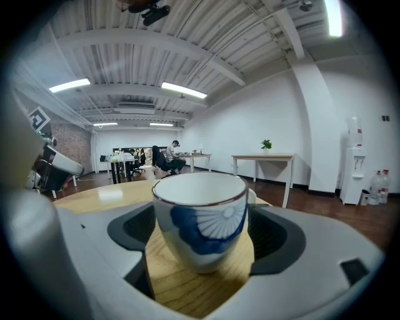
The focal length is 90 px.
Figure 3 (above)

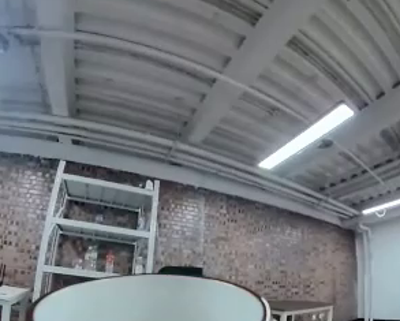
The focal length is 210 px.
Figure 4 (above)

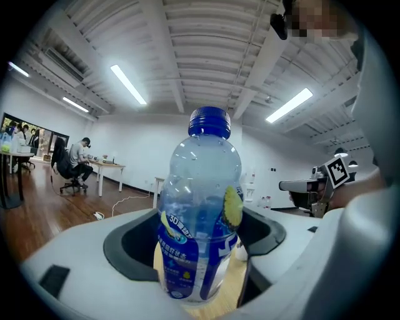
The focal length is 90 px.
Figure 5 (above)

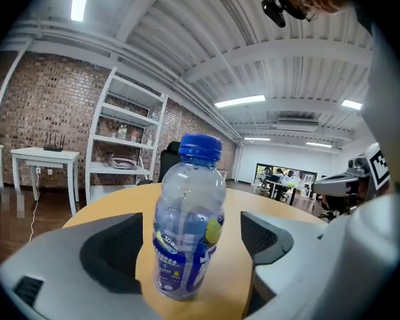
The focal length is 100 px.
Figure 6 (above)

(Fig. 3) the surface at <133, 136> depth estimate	450 cm
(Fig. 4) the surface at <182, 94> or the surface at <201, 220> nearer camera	the surface at <182, 94>
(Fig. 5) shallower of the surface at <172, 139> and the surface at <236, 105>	the surface at <236, 105>
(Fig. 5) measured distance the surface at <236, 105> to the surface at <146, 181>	338 cm
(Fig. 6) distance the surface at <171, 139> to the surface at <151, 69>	158 cm
